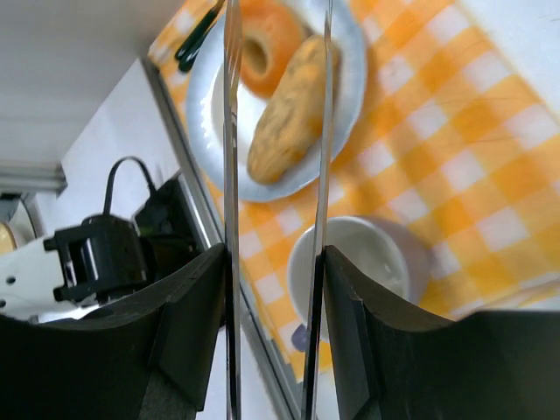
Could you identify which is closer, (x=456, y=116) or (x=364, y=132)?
(x=456, y=116)

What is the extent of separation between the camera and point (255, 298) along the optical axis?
1.170 ft

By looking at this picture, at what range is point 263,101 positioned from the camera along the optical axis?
1.168 ft

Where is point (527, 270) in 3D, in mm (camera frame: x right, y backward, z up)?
(160, -228, -42)

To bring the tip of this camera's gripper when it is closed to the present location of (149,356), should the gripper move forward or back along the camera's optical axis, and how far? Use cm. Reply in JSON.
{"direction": "back", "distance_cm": 8.2}

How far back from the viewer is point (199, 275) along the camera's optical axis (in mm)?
105

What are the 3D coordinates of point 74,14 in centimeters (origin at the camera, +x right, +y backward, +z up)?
(-25.2, -40.1, 22.8)

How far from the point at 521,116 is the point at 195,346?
248 millimetres

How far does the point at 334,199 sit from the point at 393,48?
136 mm

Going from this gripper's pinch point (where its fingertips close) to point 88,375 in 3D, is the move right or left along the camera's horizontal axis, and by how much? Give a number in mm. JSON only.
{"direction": "left", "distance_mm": 25}

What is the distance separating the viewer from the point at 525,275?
0.750 feet

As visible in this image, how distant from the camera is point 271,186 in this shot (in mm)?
322

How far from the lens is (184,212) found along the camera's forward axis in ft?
1.401

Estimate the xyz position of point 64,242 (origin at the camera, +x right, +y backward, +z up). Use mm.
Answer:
(-201, -306, -32)

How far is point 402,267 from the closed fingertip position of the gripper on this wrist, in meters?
0.084

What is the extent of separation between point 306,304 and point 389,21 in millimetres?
238

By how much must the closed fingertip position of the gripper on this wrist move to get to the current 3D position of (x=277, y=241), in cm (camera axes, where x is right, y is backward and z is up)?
(-0.4, -19.9, -1.6)

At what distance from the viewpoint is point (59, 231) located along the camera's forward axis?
1.012ft

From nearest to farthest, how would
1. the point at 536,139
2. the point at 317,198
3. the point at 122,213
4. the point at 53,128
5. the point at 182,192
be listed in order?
the point at 536,139, the point at 317,198, the point at 182,192, the point at 122,213, the point at 53,128

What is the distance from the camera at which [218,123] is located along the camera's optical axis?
373 millimetres

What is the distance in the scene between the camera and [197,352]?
101 mm

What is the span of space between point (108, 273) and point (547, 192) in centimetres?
34.8

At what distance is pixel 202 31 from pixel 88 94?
224 mm

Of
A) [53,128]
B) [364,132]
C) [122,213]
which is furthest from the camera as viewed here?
[53,128]

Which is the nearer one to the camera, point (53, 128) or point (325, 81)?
point (325, 81)

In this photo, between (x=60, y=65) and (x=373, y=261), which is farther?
(x=60, y=65)

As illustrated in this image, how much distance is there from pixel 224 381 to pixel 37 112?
472 millimetres
